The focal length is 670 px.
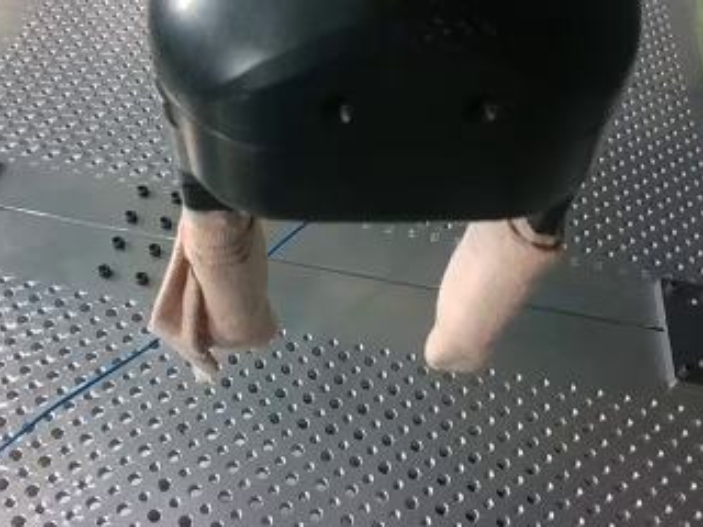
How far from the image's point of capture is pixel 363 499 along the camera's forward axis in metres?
0.434

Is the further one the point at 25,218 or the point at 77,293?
the point at 25,218

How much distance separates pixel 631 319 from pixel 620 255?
2.61 inches

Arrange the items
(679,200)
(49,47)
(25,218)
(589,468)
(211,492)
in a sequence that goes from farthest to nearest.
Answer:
(49,47)
(679,200)
(25,218)
(589,468)
(211,492)

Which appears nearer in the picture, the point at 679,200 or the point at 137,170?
the point at 137,170

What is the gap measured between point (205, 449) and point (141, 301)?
13.3 centimetres

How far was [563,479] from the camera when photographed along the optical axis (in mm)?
460

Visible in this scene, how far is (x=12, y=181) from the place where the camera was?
0.571m

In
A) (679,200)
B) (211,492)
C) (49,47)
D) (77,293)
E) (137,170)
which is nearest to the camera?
(211,492)

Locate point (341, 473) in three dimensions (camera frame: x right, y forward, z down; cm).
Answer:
(-0.7, 44.7, 14.2)

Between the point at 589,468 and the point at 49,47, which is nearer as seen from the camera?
the point at 589,468

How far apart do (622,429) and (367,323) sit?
0.651 ft

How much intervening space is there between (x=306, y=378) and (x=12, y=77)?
439 millimetres

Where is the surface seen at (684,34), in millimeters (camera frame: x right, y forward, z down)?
(393, 821, -271)

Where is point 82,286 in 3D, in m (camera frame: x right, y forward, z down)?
(-0.210, 0.512, 0.018)

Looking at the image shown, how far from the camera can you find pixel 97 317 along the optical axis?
49.7cm

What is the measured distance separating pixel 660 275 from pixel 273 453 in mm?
363

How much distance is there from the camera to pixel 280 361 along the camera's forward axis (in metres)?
0.490

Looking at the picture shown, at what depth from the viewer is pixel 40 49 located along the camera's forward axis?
2.244ft

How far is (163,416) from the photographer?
0.453 m

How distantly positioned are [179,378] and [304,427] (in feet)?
0.316

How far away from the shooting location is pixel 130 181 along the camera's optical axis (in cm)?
58.6

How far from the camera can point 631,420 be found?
495 millimetres
